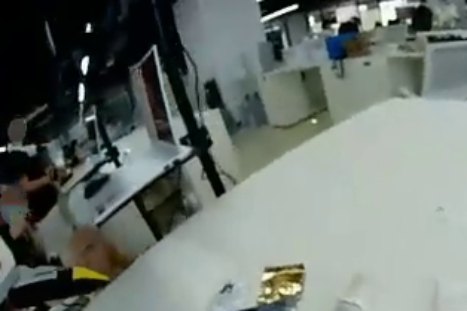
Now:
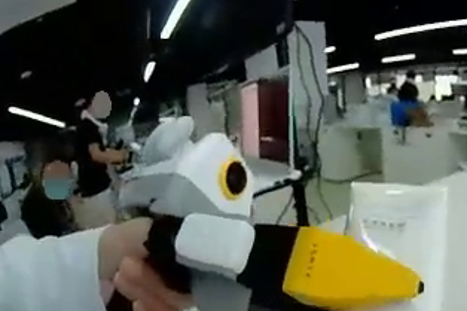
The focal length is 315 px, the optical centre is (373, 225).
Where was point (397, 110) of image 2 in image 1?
[334, 45]
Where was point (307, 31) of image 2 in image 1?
out of view
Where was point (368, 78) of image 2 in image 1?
[310, 16]
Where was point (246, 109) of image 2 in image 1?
[140, 95]
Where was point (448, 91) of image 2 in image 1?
[393, 16]
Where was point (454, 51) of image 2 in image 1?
out of view
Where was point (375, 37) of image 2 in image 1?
out of view
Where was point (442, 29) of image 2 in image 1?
out of view
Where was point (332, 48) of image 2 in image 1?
out of view
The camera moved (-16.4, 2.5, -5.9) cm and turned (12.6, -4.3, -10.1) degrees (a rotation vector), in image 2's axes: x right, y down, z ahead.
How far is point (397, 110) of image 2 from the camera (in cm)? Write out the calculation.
Same point in image 1: (334, 45)
Lens distortion: too large to triangulate
Depth: about 316.5 cm
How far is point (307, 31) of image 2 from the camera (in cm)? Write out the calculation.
Same point in image 1: out of view, so can't triangulate
Depth: about 444.3 cm
